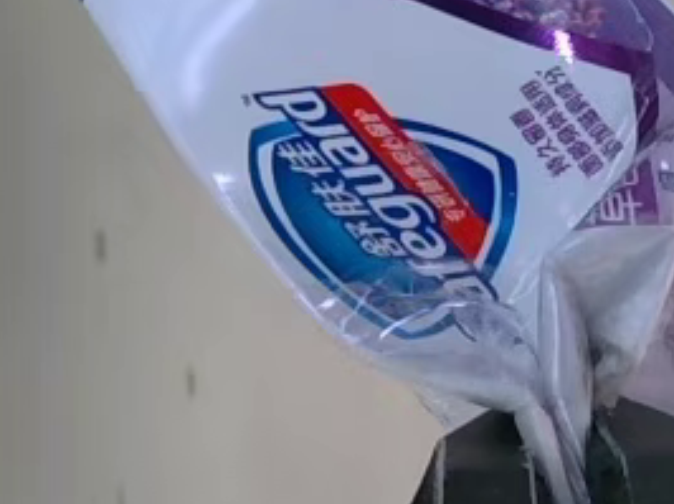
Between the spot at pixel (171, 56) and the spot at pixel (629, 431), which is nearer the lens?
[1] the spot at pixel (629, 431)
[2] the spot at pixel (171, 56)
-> [1]
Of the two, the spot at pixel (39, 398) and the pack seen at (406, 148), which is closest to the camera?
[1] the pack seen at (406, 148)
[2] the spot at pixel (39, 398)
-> [1]
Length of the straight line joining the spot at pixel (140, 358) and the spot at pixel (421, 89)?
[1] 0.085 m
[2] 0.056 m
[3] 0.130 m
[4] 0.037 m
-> [1]
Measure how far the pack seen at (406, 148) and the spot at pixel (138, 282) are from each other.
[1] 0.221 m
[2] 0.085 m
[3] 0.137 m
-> [2]
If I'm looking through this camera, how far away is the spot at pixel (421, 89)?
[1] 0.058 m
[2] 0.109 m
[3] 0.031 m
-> [2]
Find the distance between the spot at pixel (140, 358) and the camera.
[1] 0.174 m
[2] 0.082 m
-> [1]
